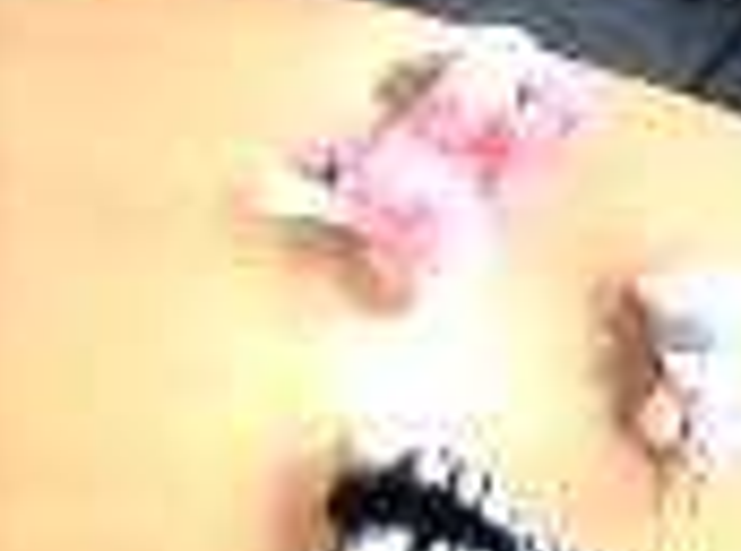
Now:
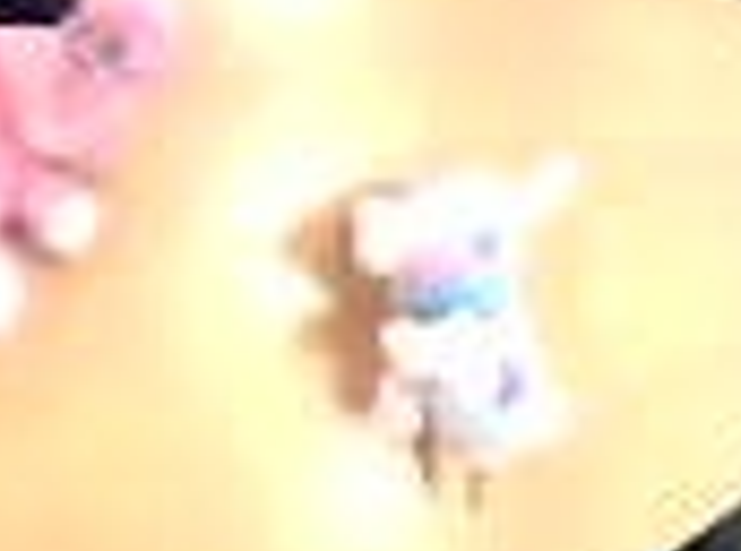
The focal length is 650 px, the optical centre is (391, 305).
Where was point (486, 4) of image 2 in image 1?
[707, 161]
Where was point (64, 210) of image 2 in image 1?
[489, 241]
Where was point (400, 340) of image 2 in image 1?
[680, 364]
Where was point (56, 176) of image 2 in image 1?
[494, 216]
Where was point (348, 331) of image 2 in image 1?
[625, 366]
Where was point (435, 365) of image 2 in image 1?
[700, 383]
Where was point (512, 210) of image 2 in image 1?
out of view
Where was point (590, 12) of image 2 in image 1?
out of view
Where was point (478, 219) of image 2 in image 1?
[723, 292]
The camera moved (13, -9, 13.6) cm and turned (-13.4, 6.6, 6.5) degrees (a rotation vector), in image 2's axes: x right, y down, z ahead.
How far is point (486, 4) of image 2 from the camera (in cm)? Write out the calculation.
Same point in image 1: (707, 161)
Lens distortion: too large to triangulate
Depth: about 34.6 cm
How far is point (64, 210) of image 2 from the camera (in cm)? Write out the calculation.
Same point in image 1: (489, 241)
Lens distortion: too large to triangulate
Depth: about 21.4 cm
